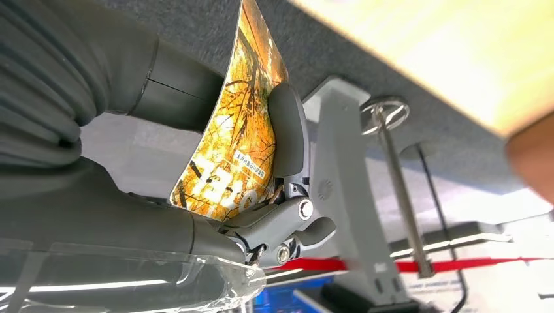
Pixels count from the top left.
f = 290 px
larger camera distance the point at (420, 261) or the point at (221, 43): point at (420, 261)
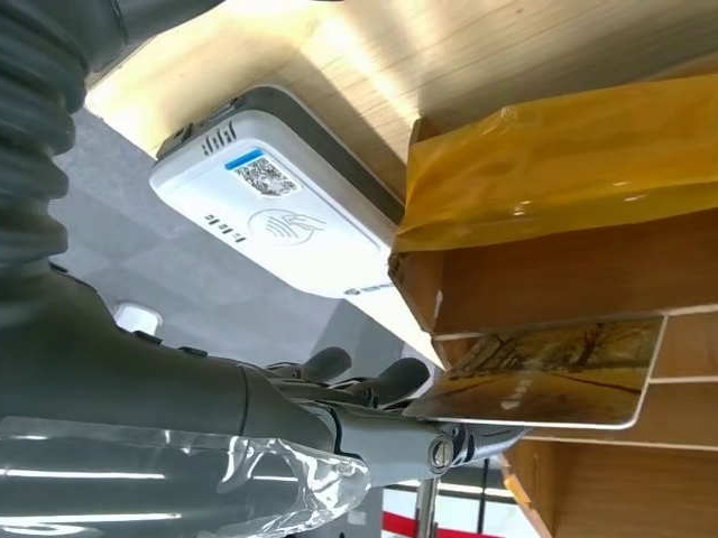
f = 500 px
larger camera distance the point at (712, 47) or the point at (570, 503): point at (570, 503)
